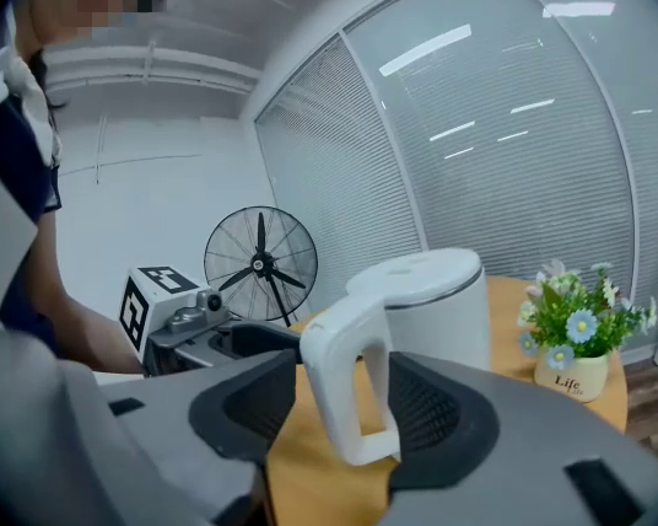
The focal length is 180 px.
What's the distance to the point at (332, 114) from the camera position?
95.3 centimeters
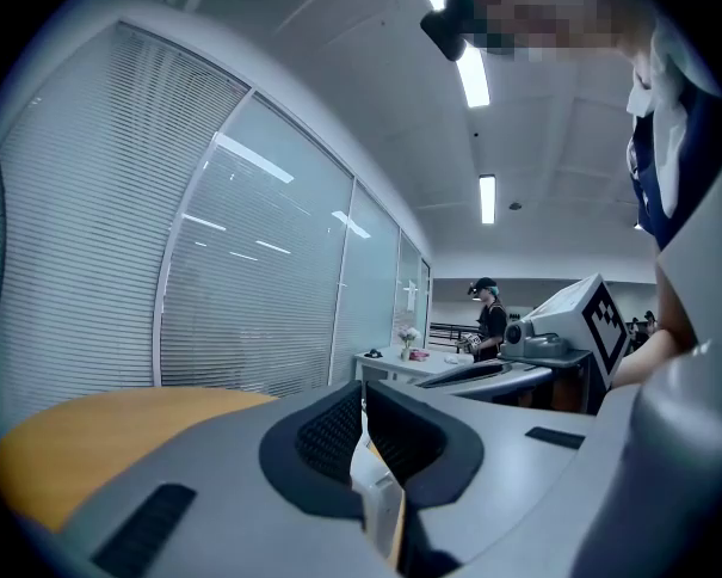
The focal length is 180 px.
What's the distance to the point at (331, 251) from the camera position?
133.9 centimeters
